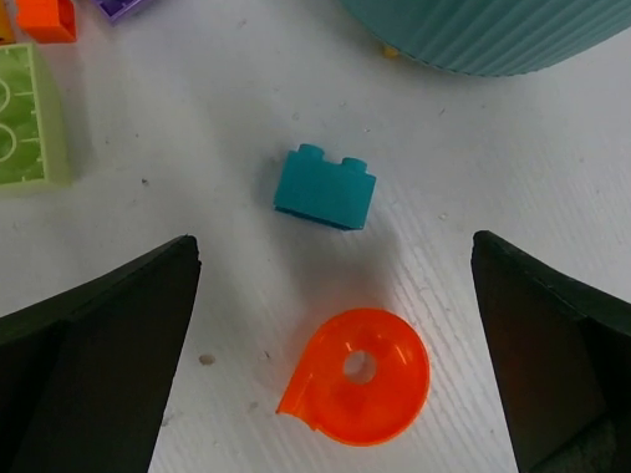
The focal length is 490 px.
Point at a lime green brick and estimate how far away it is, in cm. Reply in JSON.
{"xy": [8, 128], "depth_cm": 15.9}
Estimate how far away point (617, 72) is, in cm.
22.5
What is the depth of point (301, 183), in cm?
16.5
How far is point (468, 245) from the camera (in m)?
0.20
